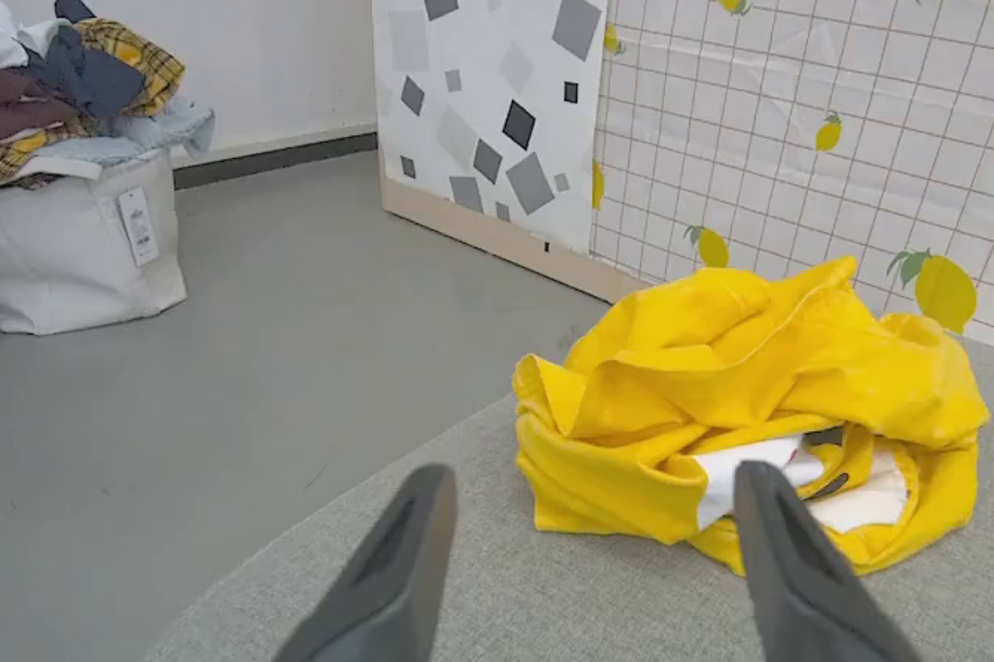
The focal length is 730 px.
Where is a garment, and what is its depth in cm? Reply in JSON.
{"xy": [755, 408], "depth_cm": 29.1}
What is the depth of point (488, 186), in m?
1.364
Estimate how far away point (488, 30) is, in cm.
120.4
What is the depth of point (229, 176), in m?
1.759
